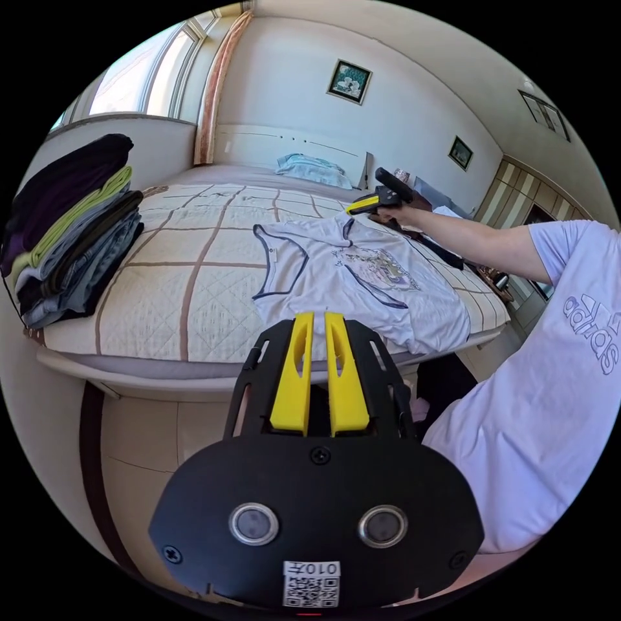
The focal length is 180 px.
Query: How far into the scene is point (392,248), counting from the camera?
[a] 634 mm
[b] 105 mm
[c] 348 mm
[d] 191 mm
Result: a
Query: camera-to-point (294,305) minus camera-to-point (358,358)?
[a] 106 mm
[b] 26 mm
[c] 52 mm
[d] 216 mm
Result: d
Query: What is the distance between the camera and point (213,259)?
[a] 619 mm
[b] 179 mm
[c] 1154 mm
[d] 333 mm
Result: d
